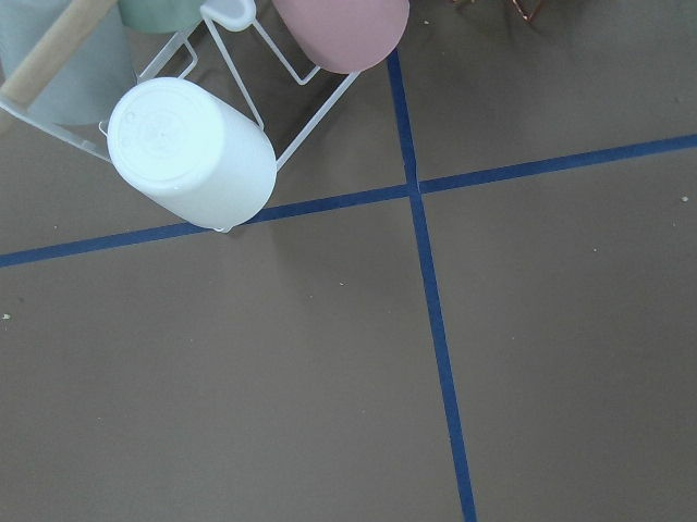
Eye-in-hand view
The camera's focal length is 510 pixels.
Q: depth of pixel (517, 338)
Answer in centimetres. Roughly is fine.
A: Somewhere near 39 centimetres.
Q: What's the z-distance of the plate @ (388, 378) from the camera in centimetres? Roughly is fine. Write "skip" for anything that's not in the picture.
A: skip
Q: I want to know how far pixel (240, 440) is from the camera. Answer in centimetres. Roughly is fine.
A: It's about 40 centimetres away.
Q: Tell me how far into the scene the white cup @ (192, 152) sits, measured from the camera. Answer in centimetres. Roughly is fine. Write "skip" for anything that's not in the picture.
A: Looks like 24 centimetres.
